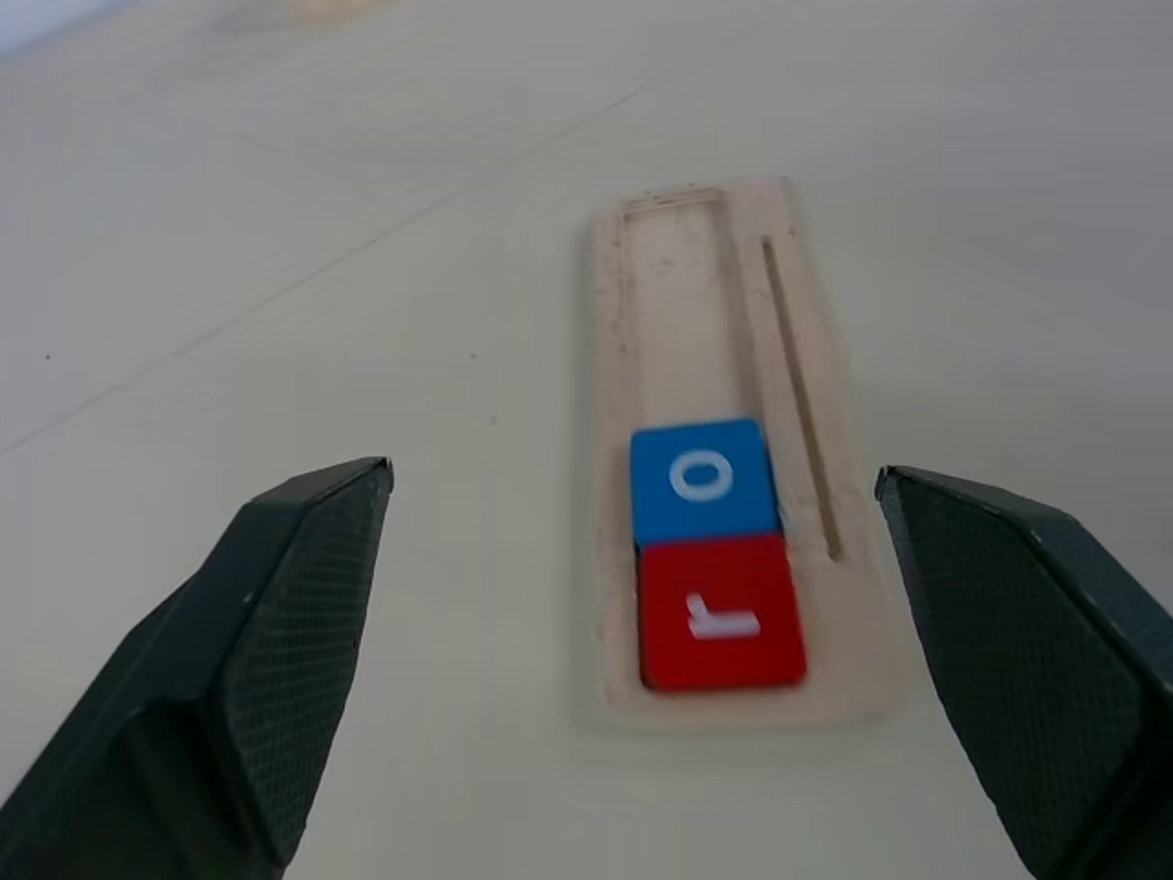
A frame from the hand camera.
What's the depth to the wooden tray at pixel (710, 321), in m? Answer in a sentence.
The wooden tray at pixel (710, 321) appears at a camera distance of 0.23 m.
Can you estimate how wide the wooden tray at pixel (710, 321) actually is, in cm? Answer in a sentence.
Measured across, the wooden tray at pixel (710, 321) comes to 7 cm.
